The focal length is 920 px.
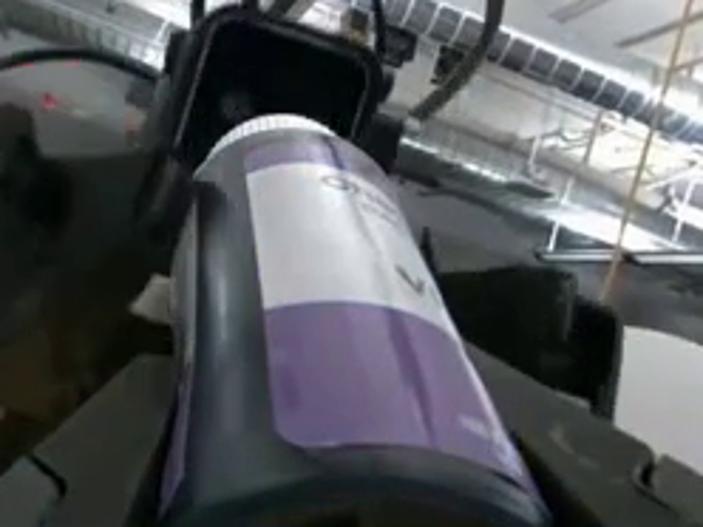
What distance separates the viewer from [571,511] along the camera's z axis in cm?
7.2

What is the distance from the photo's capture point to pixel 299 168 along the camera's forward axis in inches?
4.69

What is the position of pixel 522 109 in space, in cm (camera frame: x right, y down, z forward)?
(86.4, -80.1, 484.3)

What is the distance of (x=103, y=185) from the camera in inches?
6.98

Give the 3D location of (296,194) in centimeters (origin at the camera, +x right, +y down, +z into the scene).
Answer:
(-0.7, -0.8, 11.1)

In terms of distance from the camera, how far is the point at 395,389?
0.242 ft

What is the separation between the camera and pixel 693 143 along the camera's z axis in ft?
14.90

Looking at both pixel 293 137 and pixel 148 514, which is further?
pixel 293 137

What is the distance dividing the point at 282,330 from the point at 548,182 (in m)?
5.09

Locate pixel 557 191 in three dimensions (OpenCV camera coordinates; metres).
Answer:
(1.070, -0.391, 5.051)

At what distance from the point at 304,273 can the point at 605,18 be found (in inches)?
174.36

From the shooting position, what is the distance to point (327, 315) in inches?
3.32

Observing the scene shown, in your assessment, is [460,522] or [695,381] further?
[695,381]

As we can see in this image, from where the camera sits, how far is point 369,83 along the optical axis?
0.23 meters

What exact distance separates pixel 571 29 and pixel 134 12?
2.07 m

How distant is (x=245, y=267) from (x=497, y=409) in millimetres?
29

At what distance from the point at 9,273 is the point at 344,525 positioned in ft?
0.43

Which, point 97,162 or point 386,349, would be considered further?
point 97,162

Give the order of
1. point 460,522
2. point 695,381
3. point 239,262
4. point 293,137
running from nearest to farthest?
point 460,522 < point 239,262 < point 293,137 < point 695,381

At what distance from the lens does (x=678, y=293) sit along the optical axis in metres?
5.45

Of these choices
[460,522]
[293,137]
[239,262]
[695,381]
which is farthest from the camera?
[695,381]

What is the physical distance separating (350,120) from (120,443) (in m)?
0.17

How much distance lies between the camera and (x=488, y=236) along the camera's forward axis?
208.13 inches
